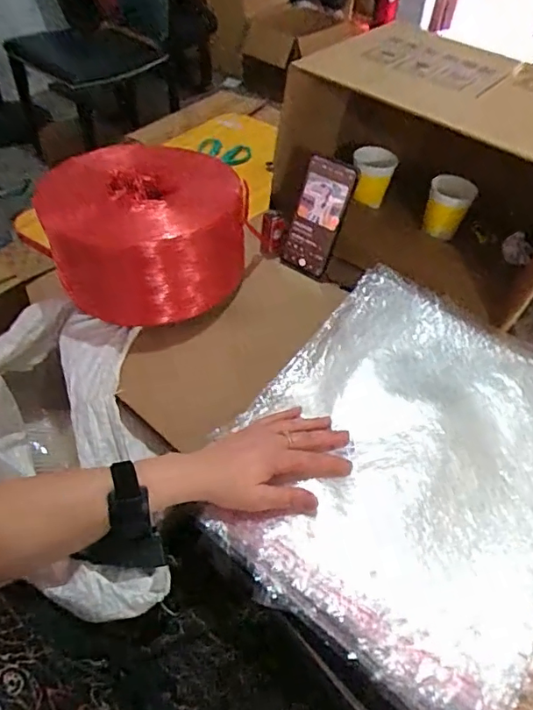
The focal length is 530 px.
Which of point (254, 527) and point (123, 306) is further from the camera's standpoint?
point (123, 306)

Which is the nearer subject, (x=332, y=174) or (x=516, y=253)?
(x=332, y=174)

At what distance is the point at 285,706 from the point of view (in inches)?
20.79

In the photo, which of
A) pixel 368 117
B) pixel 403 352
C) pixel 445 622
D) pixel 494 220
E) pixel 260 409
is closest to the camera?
pixel 445 622

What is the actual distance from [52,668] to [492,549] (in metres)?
0.396

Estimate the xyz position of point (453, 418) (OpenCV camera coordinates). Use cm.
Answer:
(21.5, 7.3, 61.1)

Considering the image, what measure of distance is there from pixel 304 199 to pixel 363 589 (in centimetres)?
50.1

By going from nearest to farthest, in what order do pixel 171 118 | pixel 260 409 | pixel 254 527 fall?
pixel 254 527, pixel 260 409, pixel 171 118

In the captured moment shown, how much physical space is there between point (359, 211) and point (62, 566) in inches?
28.08

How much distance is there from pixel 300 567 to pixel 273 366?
27.6cm

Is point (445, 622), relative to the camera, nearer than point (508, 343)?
Yes

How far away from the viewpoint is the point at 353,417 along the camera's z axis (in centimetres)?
60.0

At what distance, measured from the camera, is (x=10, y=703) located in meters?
0.255

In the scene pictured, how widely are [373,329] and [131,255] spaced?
30.9 cm

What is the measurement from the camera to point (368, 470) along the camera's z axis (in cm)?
55.7

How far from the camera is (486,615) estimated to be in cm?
46.0

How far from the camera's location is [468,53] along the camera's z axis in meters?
0.745

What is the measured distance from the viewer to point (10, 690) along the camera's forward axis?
26.0 cm

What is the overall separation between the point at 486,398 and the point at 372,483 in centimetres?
19.6

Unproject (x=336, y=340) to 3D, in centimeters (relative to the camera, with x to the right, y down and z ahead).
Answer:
(8.6, -1.8, 65.4)

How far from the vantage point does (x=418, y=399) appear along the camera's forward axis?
62.5cm

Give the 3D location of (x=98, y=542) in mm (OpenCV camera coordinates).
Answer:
(-161, 179, 509)

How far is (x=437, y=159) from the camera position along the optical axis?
833 millimetres
